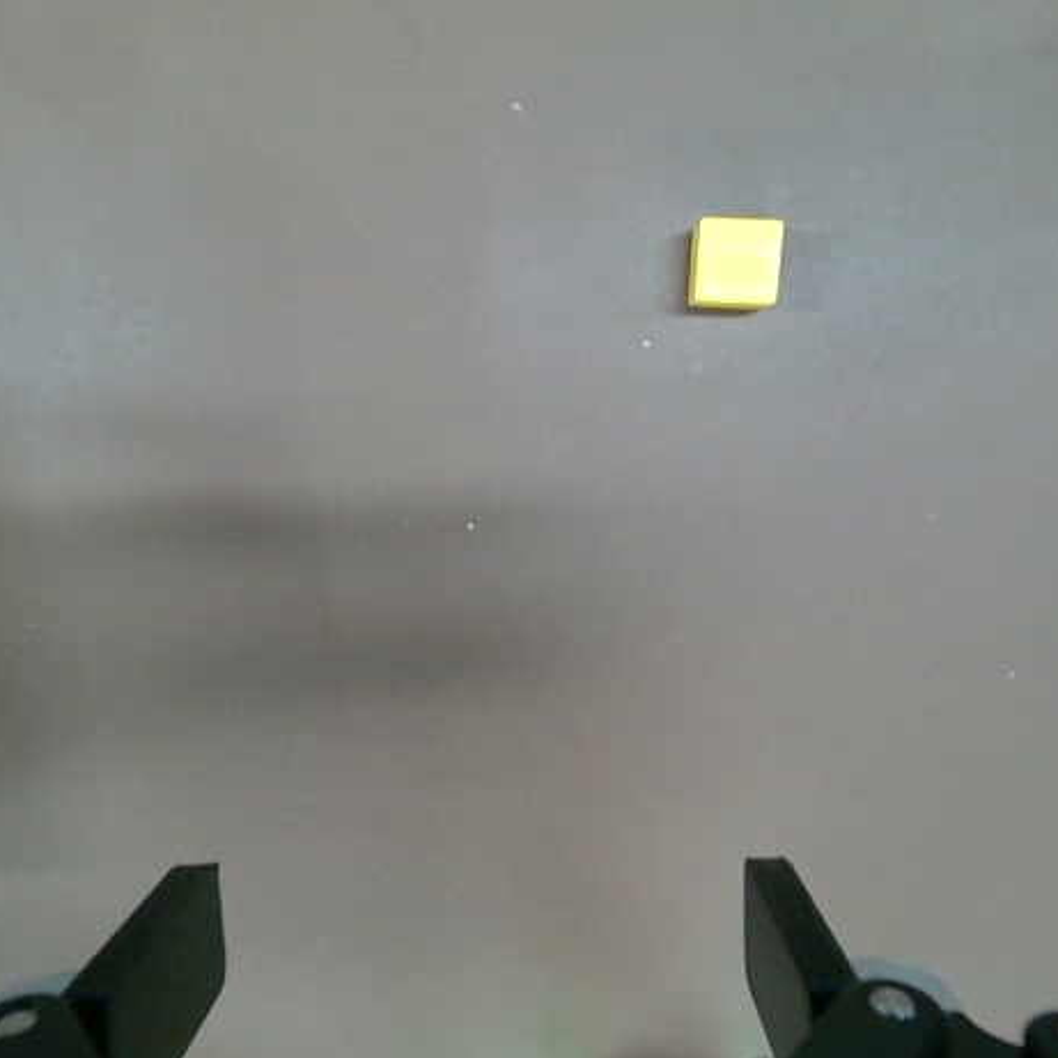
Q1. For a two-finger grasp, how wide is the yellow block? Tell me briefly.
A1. Around 0.052 m, I'd say.

